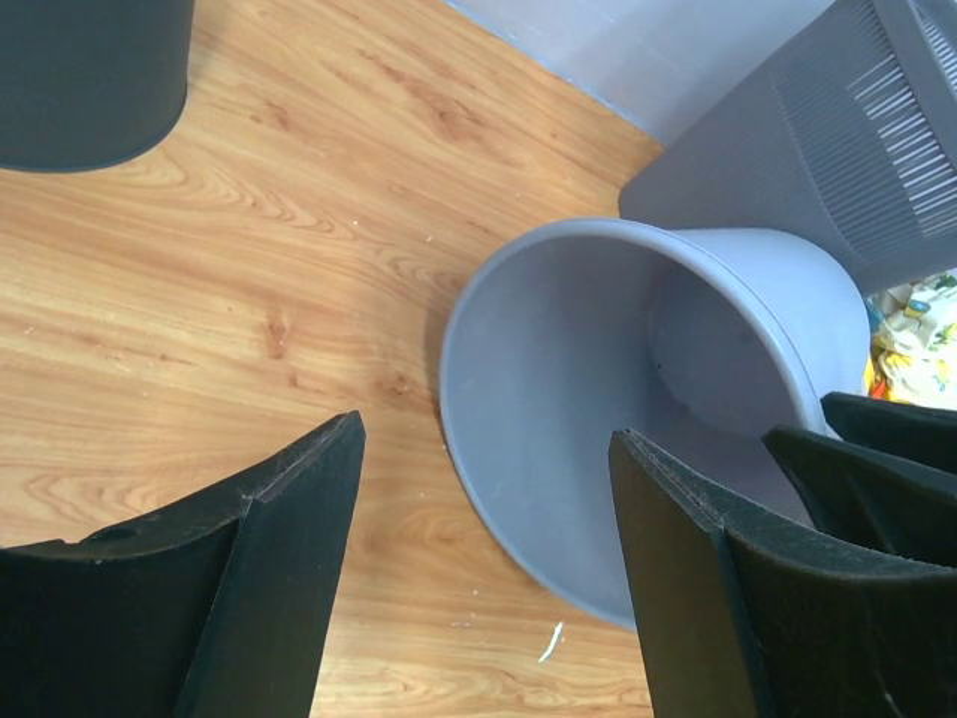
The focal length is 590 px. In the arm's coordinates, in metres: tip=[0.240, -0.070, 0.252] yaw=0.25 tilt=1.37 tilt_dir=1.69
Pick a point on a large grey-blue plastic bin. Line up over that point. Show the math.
Large grey-blue plastic bin: pixel (829, 148)
Where the gripper would land: (257, 550)
Error right in the image ≈ 0.310 m
Error up in the image ≈ 0.300 m
Image right, in the arm's axes = (cos(yaw), sin(yaw)) = (cos(0.25), sin(0.25)) = (0.969, 0.247)
Image up, in the arm's axes = (-sin(yaw), cos(yaw)) = (-0.247, 0.969)
Move = error right × image right + error up × image up = 0.310 × (0.969, 0.247) + 0.300 × (-0.247, 0.969) = (0.226, 0.367) m
New position = tip + move = (0.240, -0.070) + (0.226, 0.367) = (0.466, 0.297) m
Distance to move = √(0.226² + 0.367²) = 0.431 m
Lined up before moving (within 0.02 m)? 0.431 ≥ 0.02, so no
